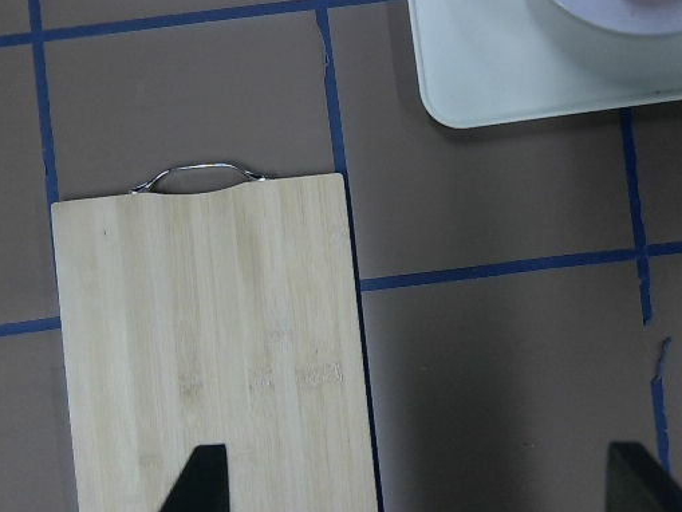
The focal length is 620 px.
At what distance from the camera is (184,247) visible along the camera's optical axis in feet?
1.68

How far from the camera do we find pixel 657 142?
503mm

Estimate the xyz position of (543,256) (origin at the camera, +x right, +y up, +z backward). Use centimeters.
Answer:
(16.7, -0.1, -50.7)

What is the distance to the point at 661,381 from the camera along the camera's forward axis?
502 mm

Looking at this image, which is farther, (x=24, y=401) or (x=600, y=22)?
(x=24, y=401)

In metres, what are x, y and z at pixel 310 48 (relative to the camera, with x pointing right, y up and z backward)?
(-0.026, 0.172, -0.514)

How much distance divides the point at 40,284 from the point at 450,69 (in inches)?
15.14

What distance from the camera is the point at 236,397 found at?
50.8 cm

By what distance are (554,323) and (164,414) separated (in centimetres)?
32.6

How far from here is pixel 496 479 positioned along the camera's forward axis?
0.51 meters

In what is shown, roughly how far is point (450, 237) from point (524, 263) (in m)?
0.06

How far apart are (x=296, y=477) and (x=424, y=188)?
0.841 ft

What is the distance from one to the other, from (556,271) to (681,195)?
0.12 meters

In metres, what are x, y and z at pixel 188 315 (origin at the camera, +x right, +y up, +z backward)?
(-0.124, -0.048, -0.510)

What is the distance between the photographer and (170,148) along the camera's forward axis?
1.706 feet

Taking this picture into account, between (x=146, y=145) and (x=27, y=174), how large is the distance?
10.3cm

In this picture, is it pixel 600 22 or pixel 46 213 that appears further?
pixel 46 213

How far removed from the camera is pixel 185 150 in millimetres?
519

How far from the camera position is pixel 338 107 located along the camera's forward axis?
51.4cm

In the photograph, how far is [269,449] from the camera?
507mm
